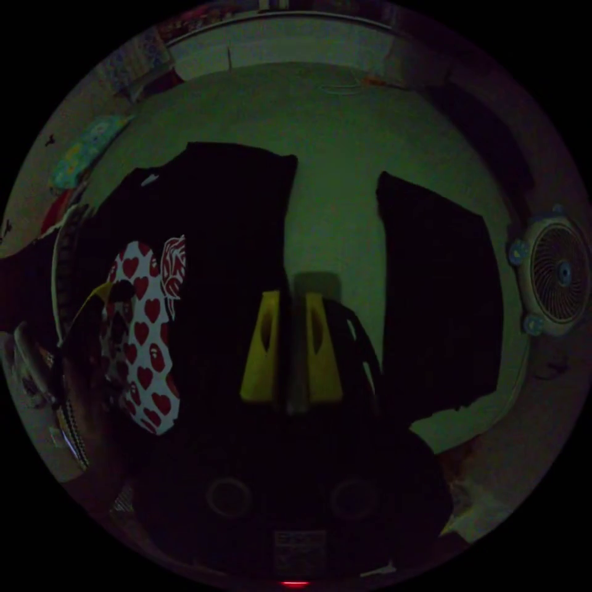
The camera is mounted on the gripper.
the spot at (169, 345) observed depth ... 22.9cm
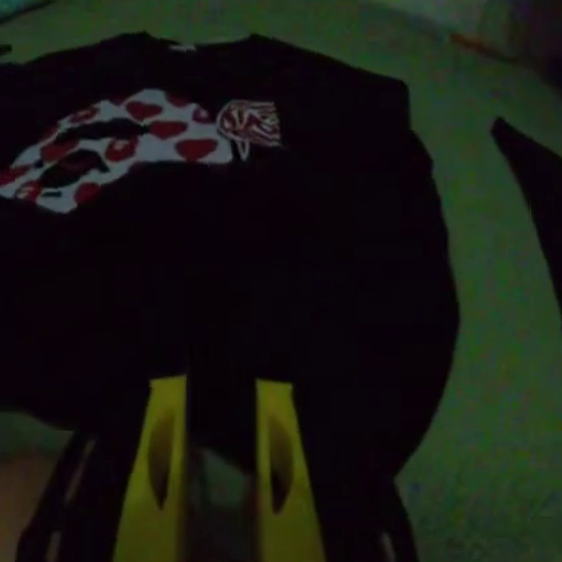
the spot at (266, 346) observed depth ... 23.9cm
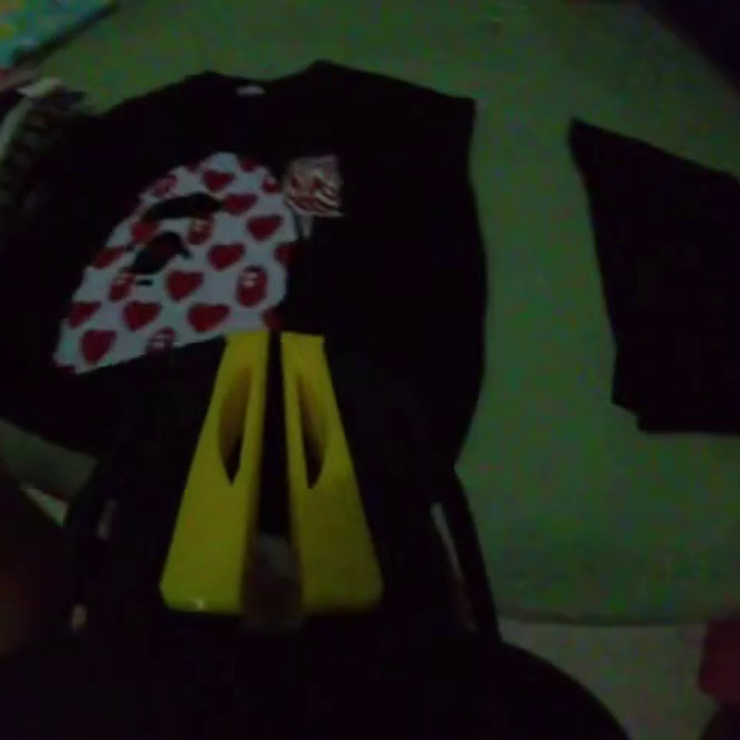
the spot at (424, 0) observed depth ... 80.6cm
